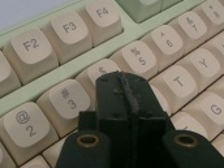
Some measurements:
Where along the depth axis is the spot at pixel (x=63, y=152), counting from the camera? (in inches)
roughly 2.6 in
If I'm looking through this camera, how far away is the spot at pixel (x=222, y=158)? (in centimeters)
roughly 6.7 cm
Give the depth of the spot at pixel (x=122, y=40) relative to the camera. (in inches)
roughly 5.4 in
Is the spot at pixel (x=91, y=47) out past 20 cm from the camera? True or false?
false
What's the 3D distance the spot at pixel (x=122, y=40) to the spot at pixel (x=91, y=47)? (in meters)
roughly 0.016 m
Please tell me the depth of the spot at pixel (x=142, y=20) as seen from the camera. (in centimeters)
roughly 14.6 cm
